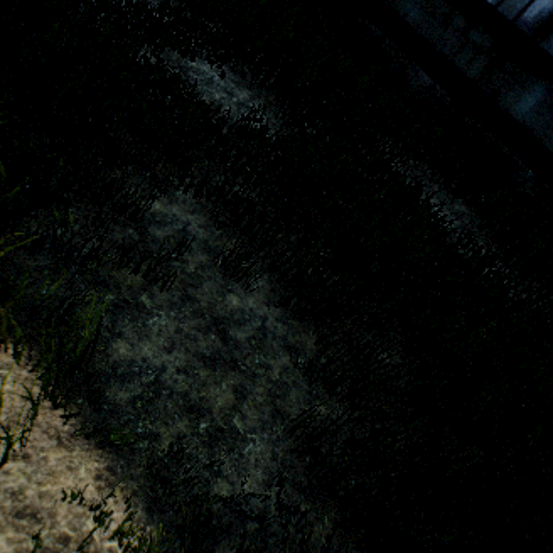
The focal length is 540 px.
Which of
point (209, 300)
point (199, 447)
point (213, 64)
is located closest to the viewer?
point (199, 447)

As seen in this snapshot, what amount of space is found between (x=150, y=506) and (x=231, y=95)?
4821 mm

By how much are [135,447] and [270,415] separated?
91cm

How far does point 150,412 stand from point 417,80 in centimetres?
864

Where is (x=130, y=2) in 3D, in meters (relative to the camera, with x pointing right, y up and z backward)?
(-1.71, 3.24, -6.30)

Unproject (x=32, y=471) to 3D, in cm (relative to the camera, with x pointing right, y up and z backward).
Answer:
(-111, -89, -264)

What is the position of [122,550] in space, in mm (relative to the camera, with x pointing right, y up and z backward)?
(-695, -1242, -2611)

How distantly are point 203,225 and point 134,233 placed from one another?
2.12ft

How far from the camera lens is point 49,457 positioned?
271 cm

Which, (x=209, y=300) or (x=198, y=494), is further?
(x=209, y=300)

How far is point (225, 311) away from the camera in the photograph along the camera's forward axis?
155 inches

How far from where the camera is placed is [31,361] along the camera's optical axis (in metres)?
2.97

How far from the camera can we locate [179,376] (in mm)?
3381

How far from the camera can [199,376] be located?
346cm

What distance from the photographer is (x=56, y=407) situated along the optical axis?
2.82 metres

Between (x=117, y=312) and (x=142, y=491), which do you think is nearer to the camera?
(x=142, y=491)

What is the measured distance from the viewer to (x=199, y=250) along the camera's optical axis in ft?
13.9

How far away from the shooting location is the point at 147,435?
3030 millimetres

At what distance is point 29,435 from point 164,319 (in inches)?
46.0

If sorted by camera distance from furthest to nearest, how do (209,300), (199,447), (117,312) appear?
1. (209,300)
2. (117,312)
3. (199,447)

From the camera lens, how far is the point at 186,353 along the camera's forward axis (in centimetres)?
352

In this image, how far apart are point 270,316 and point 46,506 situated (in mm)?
2003
